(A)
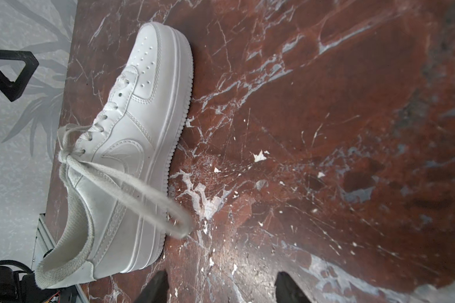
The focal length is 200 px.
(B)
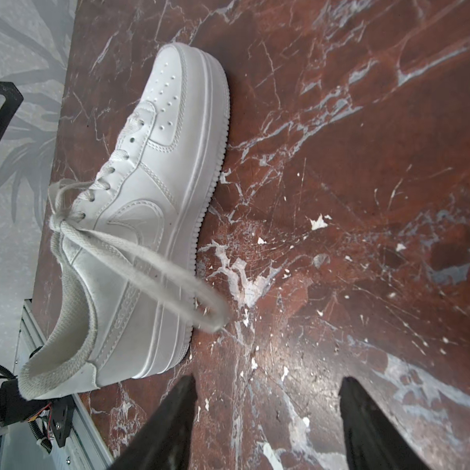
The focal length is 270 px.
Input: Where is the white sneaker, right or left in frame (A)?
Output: Left
